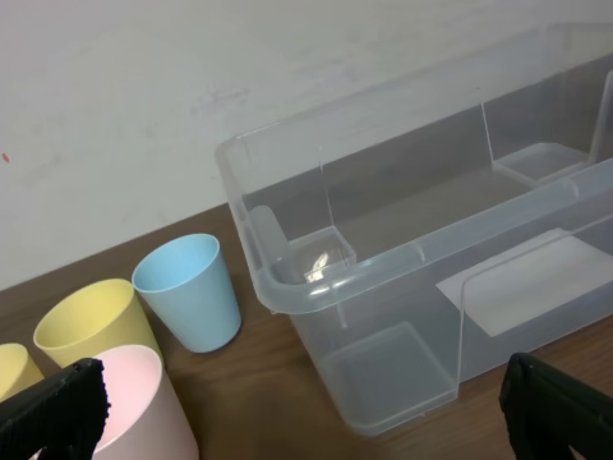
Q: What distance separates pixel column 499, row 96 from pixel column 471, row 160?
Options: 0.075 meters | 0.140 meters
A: 0.075 meters
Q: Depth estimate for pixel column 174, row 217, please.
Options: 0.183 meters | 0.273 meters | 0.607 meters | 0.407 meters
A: 0.607 meters
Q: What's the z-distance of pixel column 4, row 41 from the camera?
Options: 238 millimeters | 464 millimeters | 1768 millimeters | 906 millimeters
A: 464 millimeters
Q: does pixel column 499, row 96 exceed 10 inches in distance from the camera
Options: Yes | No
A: Yes
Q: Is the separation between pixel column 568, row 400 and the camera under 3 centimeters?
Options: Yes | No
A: No
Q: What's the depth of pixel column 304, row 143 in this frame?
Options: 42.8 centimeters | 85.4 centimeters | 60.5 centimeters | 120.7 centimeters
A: 42.8 centimeters
